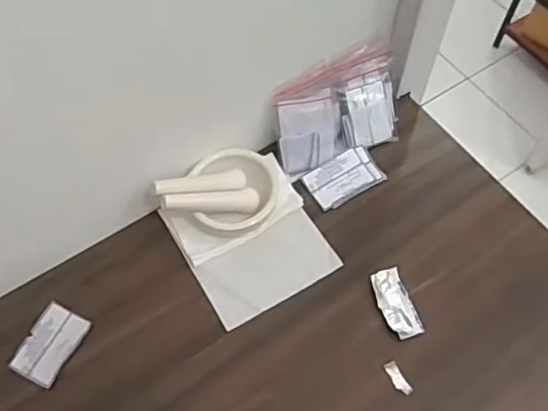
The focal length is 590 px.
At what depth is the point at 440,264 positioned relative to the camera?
63.4 cm

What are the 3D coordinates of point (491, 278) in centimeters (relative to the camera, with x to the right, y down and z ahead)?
(23.1, 7.8, 63.2)

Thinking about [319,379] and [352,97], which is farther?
[352,97]

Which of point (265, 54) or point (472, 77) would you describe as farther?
point (472, 77)

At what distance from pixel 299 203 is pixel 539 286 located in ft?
0.885

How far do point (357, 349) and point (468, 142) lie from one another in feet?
4.372

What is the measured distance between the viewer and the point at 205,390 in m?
0.578

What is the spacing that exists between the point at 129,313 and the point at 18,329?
11.4 cm

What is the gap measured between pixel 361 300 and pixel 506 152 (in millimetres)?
1296

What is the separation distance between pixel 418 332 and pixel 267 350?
153 millimetres

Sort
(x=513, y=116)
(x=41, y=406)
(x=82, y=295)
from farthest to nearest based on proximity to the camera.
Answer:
(x=513, y=116)
(x=82, y=295)
(x=41, y=406)

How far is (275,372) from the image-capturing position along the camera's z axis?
1.912 ft

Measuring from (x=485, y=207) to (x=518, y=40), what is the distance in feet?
4.103

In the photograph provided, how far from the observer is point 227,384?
580 millimetres

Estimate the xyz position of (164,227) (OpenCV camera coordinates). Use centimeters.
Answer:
(-12.1, 2.4, 66.1)

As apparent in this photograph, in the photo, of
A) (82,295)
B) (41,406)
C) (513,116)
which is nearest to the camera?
(41,406)

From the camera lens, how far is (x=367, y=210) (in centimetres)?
67.0

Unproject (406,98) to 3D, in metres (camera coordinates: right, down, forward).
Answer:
(0.168, -0.135, 0.751)

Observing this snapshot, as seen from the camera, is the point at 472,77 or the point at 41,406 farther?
the point at 472,77

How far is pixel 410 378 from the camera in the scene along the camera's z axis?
0.577 meters

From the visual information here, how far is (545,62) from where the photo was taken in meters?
1.690

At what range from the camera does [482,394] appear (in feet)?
1.879

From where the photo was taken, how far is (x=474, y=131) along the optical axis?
1.788 metres
